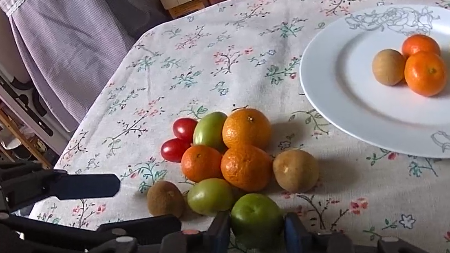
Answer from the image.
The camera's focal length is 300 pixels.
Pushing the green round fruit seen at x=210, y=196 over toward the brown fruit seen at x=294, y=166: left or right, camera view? Right
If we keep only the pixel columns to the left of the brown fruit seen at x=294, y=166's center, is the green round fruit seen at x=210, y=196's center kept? Yes
